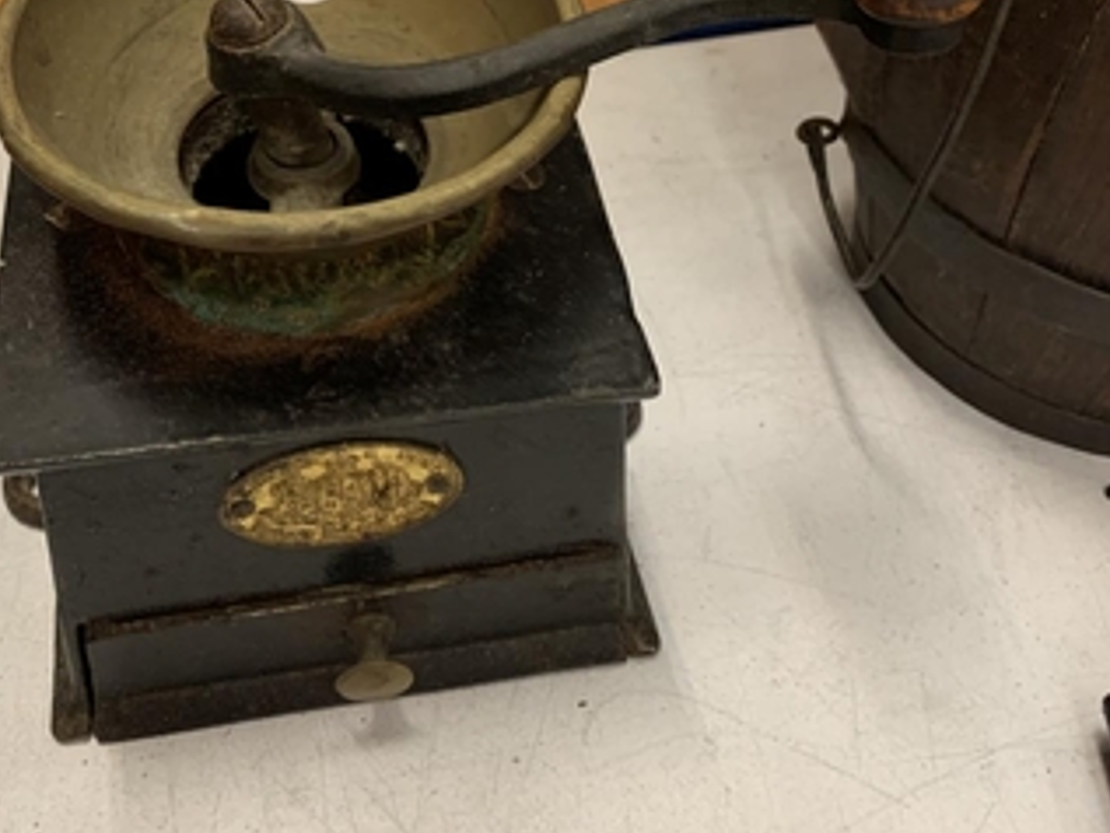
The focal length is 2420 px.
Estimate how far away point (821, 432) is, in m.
0.599
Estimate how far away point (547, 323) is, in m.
0.495
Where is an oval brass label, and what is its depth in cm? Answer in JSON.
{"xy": [341, 495], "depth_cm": 49.2}
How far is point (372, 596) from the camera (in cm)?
52.1
